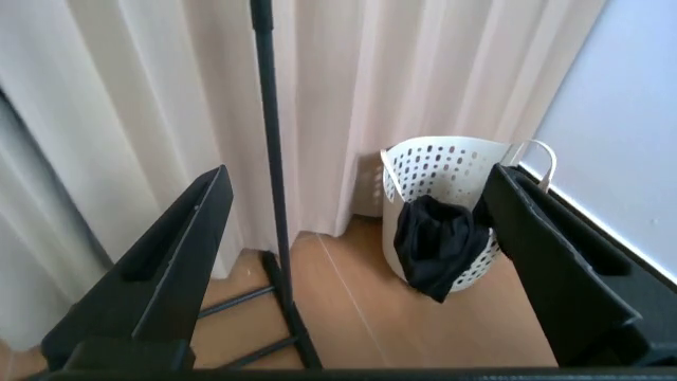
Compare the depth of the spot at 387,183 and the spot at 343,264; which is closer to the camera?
the spot at 387,183

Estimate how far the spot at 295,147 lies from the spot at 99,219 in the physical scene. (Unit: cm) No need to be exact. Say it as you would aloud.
forty-seven centimetres

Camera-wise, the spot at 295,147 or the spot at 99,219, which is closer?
the spot at 99,219

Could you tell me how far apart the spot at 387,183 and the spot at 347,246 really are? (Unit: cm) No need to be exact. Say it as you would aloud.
thirty-six centimetres

